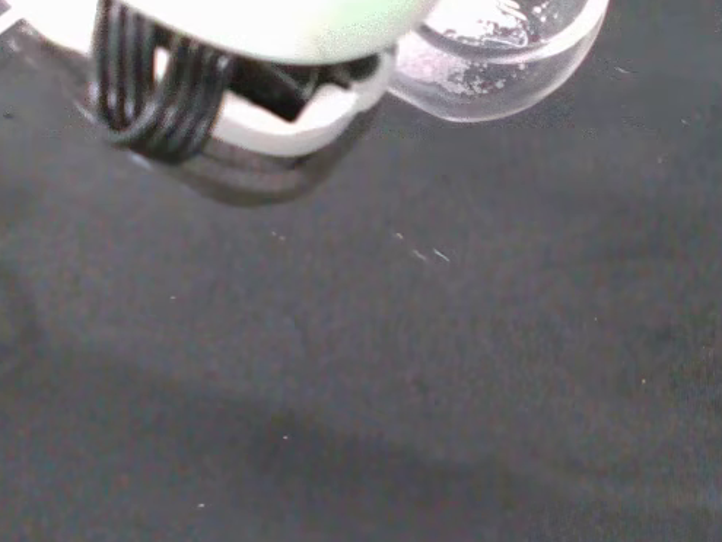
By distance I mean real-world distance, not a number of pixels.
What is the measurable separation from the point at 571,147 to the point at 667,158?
0.029 m

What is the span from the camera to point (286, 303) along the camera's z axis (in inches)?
9.61

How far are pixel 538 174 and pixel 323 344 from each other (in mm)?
89

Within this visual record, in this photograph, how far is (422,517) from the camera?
0.201m

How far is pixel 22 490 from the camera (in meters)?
0.213

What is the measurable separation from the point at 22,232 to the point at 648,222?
0.183 meters

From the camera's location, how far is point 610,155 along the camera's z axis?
274mm

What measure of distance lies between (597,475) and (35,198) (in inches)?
7.21

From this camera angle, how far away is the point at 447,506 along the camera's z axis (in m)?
0.203

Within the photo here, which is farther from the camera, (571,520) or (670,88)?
(670,88)

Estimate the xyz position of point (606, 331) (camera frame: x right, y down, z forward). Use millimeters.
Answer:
(64, 16, 231)

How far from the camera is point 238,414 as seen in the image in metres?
0.222

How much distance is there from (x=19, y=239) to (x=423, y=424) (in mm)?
133

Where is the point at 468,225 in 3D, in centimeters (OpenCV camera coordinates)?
(3.1, -1.3, 25.9)

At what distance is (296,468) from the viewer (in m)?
0.212

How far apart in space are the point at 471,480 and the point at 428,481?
1.0 cm

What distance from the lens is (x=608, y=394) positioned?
0.219 m

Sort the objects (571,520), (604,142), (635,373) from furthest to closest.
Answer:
(604,142) → (635,373) → (571,520)

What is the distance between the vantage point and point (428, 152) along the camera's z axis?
0.918 ft

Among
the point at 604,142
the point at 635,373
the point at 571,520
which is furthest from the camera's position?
the point at 604,142

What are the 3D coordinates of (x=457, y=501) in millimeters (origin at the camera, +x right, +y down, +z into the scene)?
(22, 53, 203)

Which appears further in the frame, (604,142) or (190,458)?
(604,142)

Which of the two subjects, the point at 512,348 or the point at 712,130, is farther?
the point at 712,130
